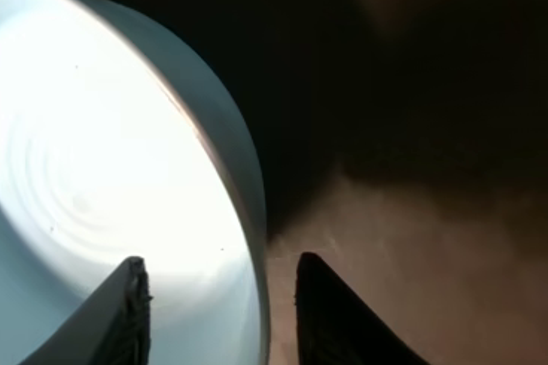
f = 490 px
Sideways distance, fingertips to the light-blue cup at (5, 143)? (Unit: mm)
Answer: 60 mm to the left
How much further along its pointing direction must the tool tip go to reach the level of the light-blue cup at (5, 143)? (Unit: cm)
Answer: 5.2 cm
